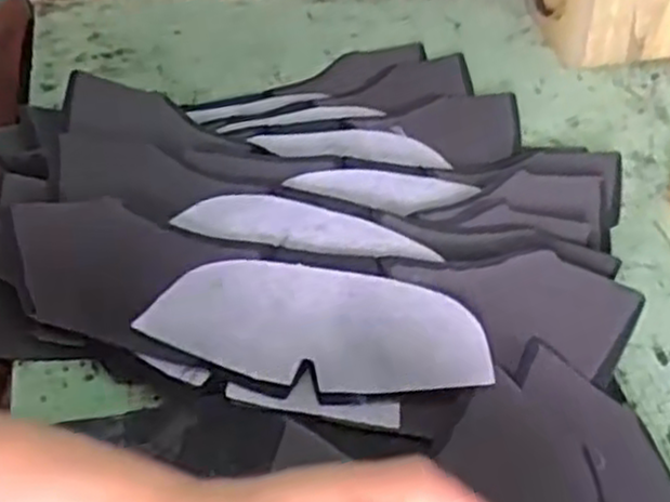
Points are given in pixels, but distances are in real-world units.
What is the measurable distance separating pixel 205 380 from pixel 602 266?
8.55 inches

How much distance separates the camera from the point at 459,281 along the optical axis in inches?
16.08

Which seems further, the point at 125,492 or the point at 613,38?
the point at 613,38

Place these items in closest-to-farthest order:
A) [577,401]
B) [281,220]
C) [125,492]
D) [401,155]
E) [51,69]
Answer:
[125,492] → [577,401] → [281,220] → [401,155] → [51,69]

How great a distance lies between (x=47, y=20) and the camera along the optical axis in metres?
0.633

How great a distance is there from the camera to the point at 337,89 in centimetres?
59.2

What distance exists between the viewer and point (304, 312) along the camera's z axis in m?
0.394

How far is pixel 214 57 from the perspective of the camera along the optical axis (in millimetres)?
611

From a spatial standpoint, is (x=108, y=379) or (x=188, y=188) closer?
(x=108, y=379)

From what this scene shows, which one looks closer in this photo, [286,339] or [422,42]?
[286,339]

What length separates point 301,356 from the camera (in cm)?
38.3

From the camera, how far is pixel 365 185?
47.0 centimetres

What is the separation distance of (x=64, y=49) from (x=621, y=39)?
1.423 ft

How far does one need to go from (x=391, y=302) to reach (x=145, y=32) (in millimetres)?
354

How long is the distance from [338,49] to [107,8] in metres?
0.193

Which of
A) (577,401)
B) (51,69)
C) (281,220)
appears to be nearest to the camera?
(577,401)

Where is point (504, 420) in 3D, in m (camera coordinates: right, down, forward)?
(0.077, 0.076, 0.365)

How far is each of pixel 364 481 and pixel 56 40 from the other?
48.6 centimetres

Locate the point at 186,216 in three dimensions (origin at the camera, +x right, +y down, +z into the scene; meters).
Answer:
(-0.080, -0.019, 0.438)

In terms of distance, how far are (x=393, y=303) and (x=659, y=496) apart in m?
0.146

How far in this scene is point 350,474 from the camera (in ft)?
0.830

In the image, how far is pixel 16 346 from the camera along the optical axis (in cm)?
41.5

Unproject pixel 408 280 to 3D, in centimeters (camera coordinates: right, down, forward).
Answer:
(3.7, 1.5, 40.1)
